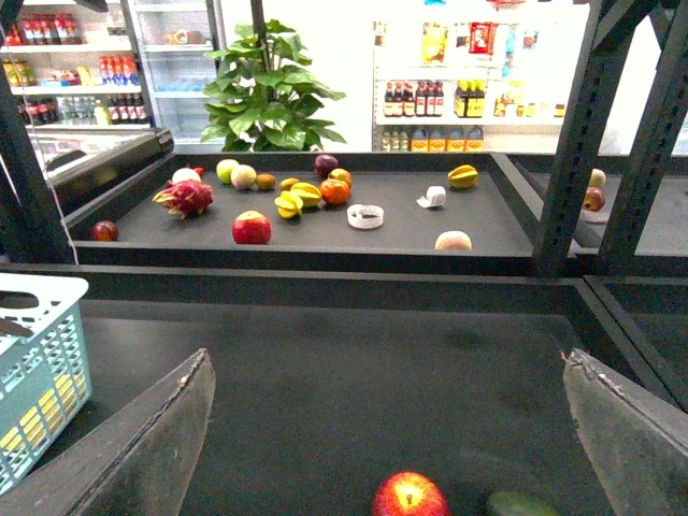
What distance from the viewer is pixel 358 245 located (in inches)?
40.81

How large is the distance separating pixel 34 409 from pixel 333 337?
0.43m

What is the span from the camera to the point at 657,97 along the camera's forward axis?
26.17 inches

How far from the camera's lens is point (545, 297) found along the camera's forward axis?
0.78 metres

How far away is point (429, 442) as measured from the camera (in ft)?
1.87

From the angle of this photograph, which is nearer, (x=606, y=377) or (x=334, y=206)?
(x=606, y=377)

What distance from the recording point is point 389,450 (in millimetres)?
561

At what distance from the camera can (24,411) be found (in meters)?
0.51

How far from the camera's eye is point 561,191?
2.392ft

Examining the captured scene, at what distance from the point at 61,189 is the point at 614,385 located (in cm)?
127.0

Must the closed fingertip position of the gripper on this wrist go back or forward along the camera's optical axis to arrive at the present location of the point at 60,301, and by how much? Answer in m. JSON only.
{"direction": "forward", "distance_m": 0.431}

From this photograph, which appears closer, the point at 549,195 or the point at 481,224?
the point at 549,195

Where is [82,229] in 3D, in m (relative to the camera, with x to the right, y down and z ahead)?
(-0.647, -0.084, 1.048)

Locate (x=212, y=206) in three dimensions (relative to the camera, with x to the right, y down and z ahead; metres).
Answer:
(-0.384, -0.164, 1.242)

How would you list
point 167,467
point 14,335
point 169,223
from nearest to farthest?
1. point 167,467
2. point 14,335
3. point 169,223

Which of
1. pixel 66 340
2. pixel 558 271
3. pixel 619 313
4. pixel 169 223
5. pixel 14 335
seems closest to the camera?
pixel 14 335

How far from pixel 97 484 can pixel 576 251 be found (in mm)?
952

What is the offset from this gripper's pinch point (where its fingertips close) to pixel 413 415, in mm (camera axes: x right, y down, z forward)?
(90, 194, 509)

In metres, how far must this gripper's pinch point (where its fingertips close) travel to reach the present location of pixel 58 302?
0.57

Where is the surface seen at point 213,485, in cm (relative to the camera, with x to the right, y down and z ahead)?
(-16.2, 27.4, 52.4)

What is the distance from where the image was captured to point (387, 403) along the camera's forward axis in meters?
0.63

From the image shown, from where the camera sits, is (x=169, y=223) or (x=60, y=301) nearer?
(x=60, y=301)

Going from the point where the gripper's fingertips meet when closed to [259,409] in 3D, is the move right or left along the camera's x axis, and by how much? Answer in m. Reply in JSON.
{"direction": "left", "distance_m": 0.132}

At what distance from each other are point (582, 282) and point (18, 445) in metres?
0.90

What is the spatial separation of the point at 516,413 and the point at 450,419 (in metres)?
0.10

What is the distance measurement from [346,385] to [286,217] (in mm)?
622

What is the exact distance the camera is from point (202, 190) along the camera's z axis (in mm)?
1200
